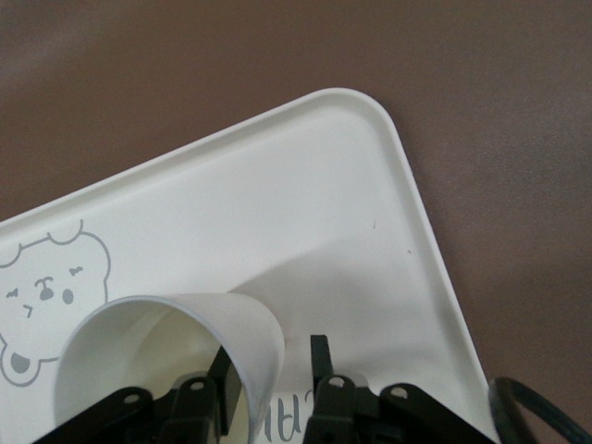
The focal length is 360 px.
The extra depth of the surface at (140, 166) over the surface at (490, 390) is 4 centimetres.
The extra depth of the surface at (403, 122) over the surface at (319, 361) is 6 centimetres.
The extra depth of the surface at (47, 132) over the surface at (258, 181) is 3 centimetres.
Measured point to point, the surface at (140, 166) and the surface at (319, 361) are 15 centimetres apart.
Straight-line distance, the surface at (403, 122) to the surface at (492, 206): 6 centimetres.
From the lens, the surface at (492, 206) is about 18 centimetres away.
The actual distance between the surface at (258, 181) and the surface at (47, 132) is close to 15 centimetres.
